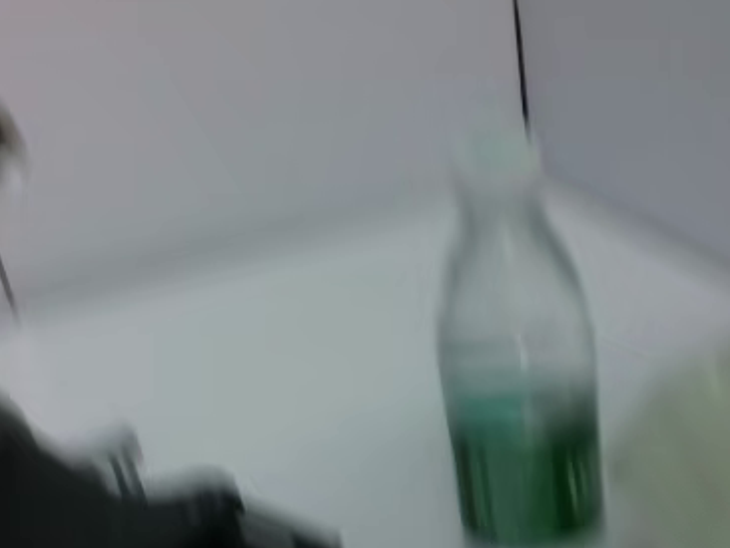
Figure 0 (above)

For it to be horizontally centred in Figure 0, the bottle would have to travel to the left.
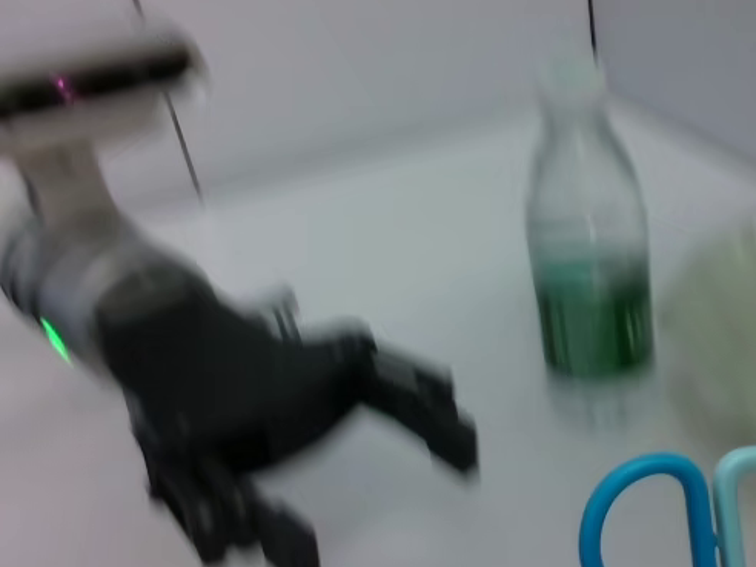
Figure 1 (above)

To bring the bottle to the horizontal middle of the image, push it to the left.
